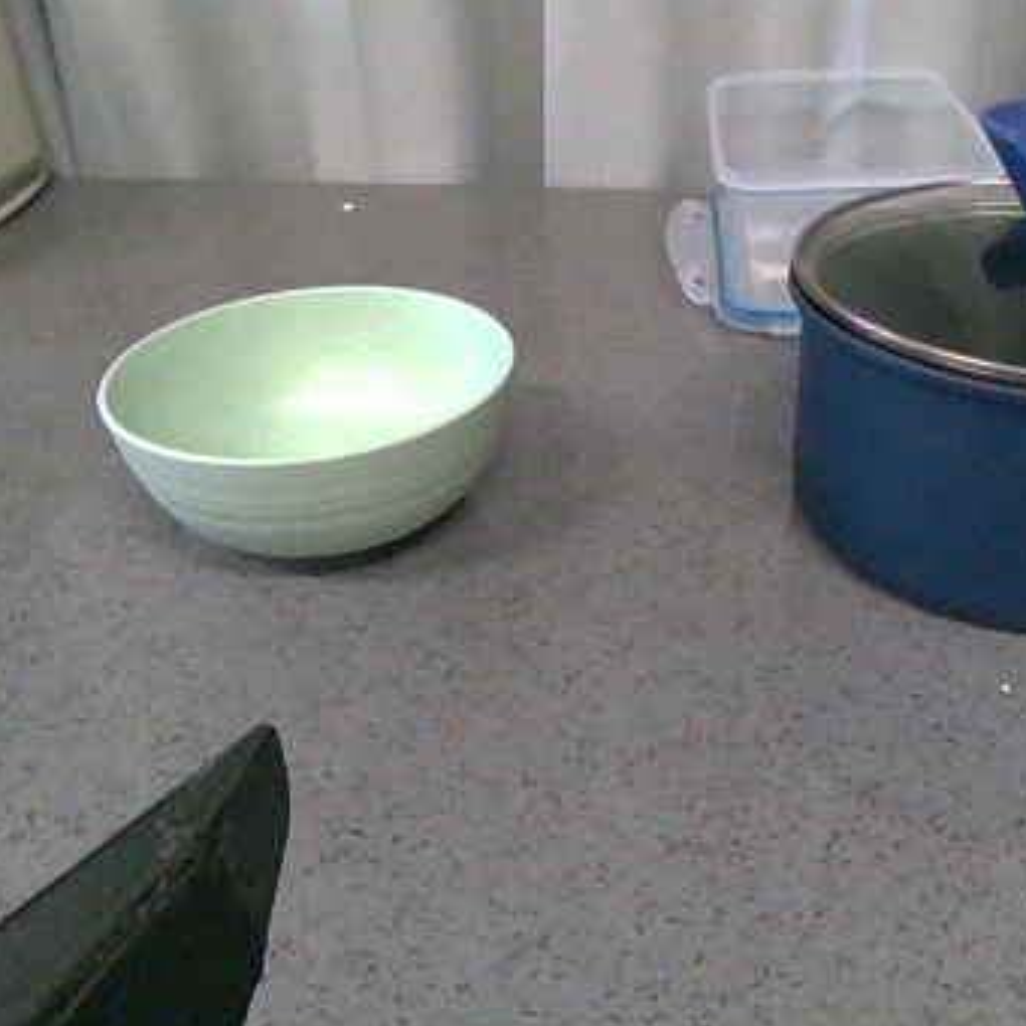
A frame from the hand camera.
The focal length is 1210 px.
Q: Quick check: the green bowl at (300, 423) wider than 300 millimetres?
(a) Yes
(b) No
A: (b) No
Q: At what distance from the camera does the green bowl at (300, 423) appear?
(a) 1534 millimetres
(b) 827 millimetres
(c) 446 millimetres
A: (c) 446 millimetres
